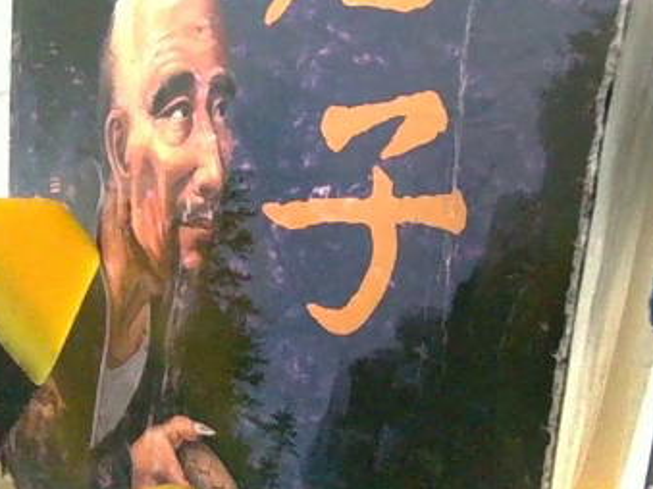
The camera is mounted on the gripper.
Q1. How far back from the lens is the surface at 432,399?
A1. 0.099 m

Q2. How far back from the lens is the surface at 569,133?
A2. 0.083 m

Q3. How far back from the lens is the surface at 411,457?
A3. 0.103 m

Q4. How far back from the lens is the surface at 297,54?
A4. 0.110 m

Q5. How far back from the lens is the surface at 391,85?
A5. 0.099 m

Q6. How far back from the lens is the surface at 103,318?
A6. 0.149 m

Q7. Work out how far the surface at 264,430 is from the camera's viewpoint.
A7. 0.121 m

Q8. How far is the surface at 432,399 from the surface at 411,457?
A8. 0.009 m

